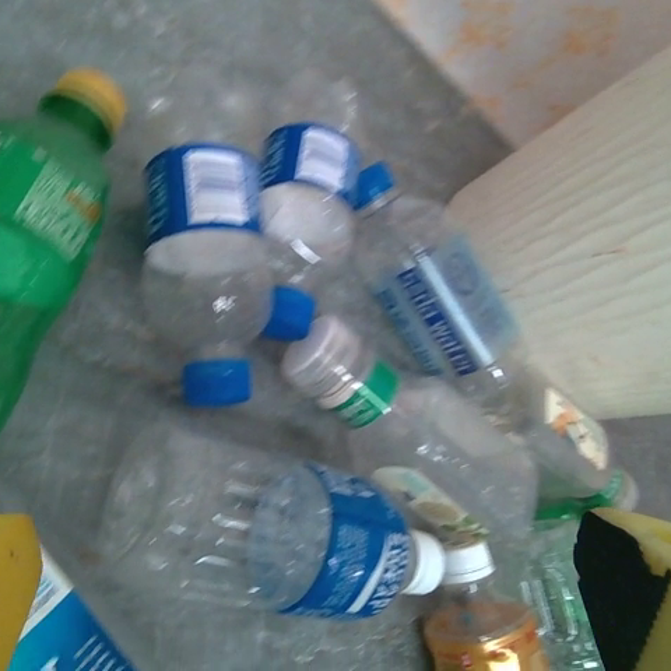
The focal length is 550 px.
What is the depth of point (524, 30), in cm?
50.8
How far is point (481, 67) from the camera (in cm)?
54.4
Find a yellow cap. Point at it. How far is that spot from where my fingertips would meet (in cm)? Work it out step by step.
Where the fingertips would meet: pixel (303, 540), depth ≈ 9.4 cm
Yellow cap: pixel (94, 94), depth ≈ 23.3 cm
Forward = object depth - fingertip depth = 23.3 - 9.4 = 13.9 cm
Right of the fingertips ≈ -8.8 cm
Down from the fingertips ≈ -13.8 cm
Straight-line distance = √(forward² + right² + down²) = √(13.9² + (-8.8)² + (-13.8)²) = 21.5 cm
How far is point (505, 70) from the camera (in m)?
0.541
